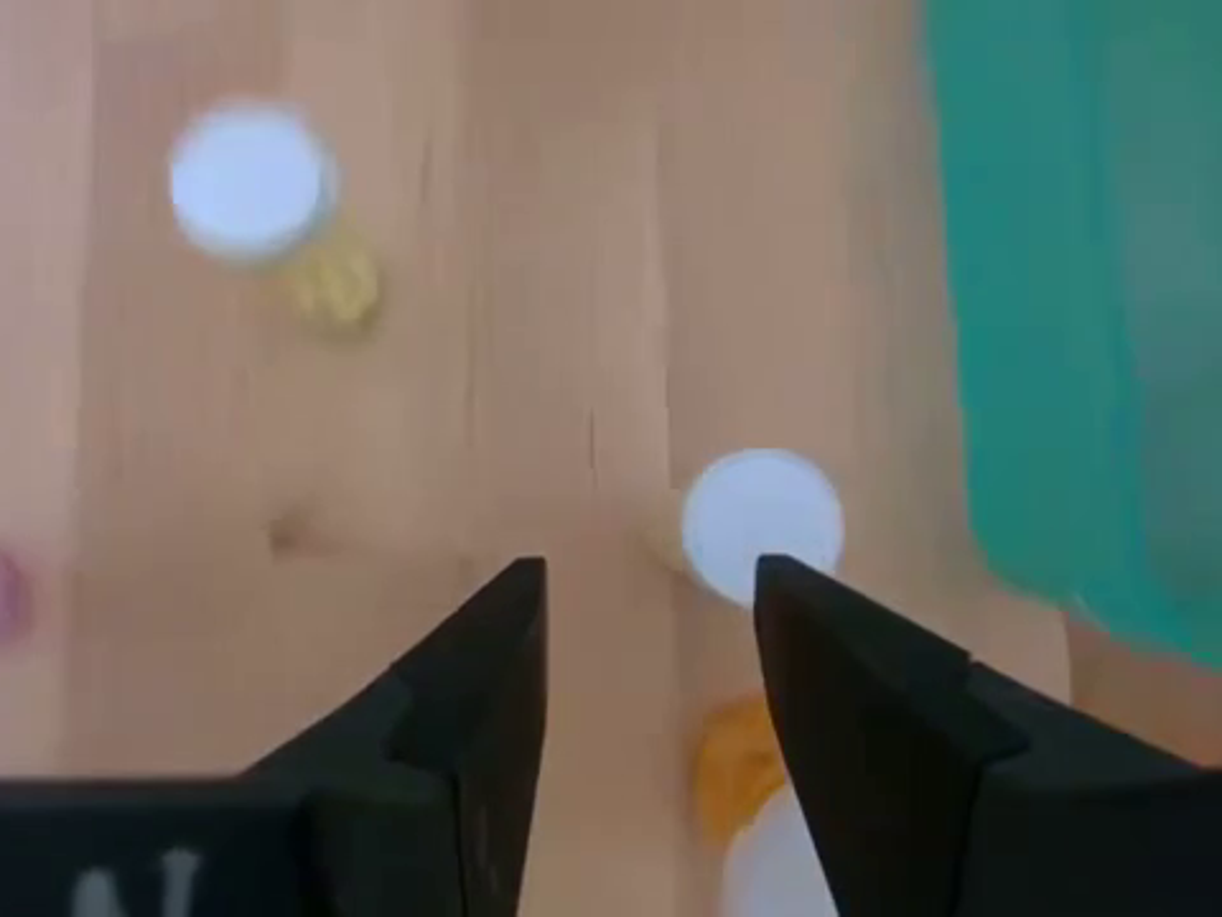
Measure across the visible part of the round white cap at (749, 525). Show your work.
Real span ≈ 2.7 cm
Endpoints: (682, 554), (835, 490)
Span in the image = √((835 - 682)² + (554 - 490)²) = 166 px
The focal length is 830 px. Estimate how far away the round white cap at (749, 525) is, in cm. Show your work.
Depth = focal length · real span / span in the image = 830 · 2.7 / 166 = 13.5 cm
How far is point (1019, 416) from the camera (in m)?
0.196
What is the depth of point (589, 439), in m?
0.195
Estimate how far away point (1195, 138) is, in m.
0.206
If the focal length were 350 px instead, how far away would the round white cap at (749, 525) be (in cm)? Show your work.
Depth = focal length · real span / span in the image = 350 · 2.7 / 166 = 5.7 cm
